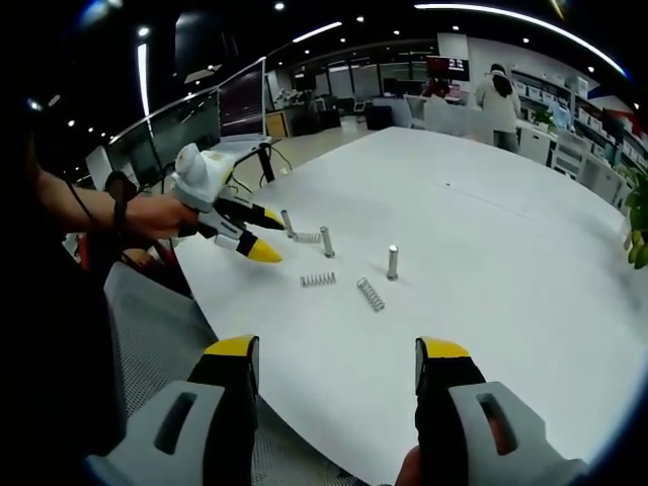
What depth does the camera see the surface at (x=406, y=271) at?
=> 30.9cm
What distance separates the surface at (x=406, y=271) from the surface at (x=402, y=278)?
=> 1.6cm
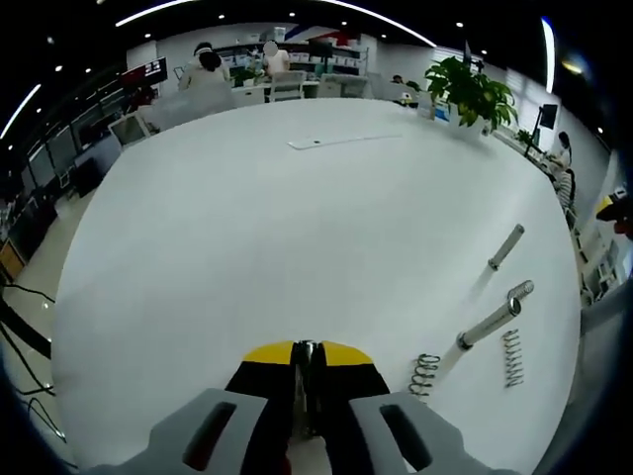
What depth does the camera see the surface at (x=265, y=305) at?
=> 14.3cm
What distance separates the surface at (x=263, y=140) from the surface at (x=214, y=116)?
=> 48.1cm
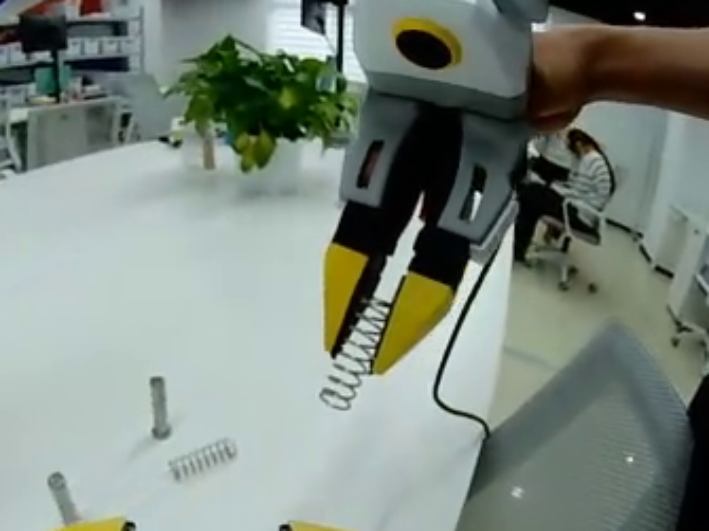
What depth does the camera see the surface at (x=544, y=237) at?
=> 339.0cm
What distance separates the surface at (x=252, y=322) from the surface at (x=544, y=237)?
=> 336.5cm
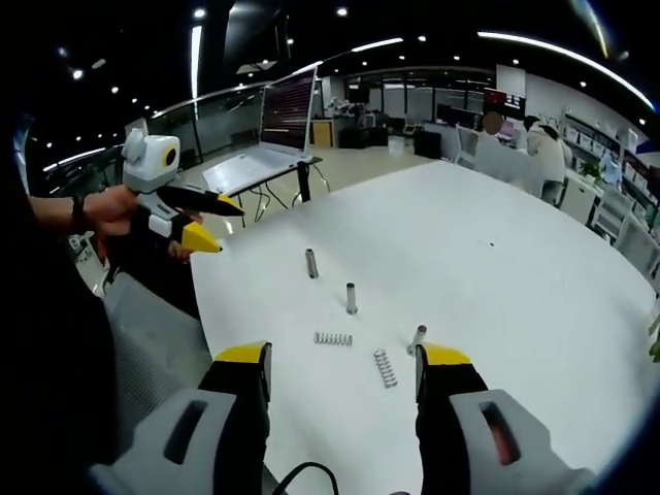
What depth does the camera see the surface at (x=257, y=332) at?
=> 30.3cm
What distance separates the surface at (x=413, y=156) from the surface at (x=304, y=241)?
=> 428.3cm
